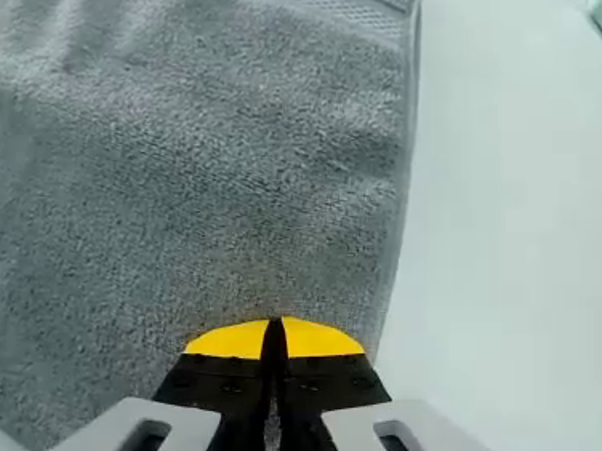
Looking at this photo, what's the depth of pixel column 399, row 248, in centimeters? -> About 14.4 cm from the camera.
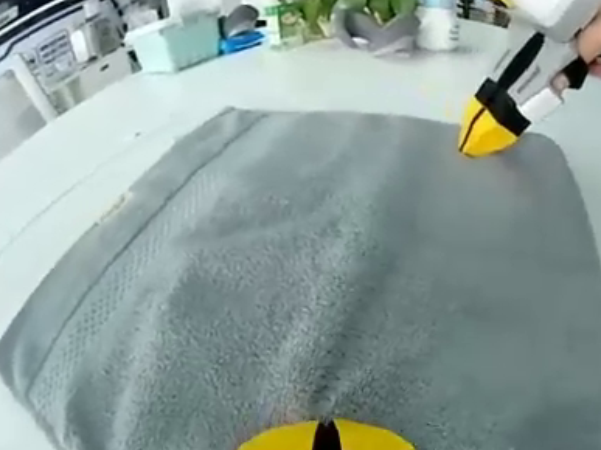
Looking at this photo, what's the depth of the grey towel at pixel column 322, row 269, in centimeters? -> About 16.7 cm from the camera.
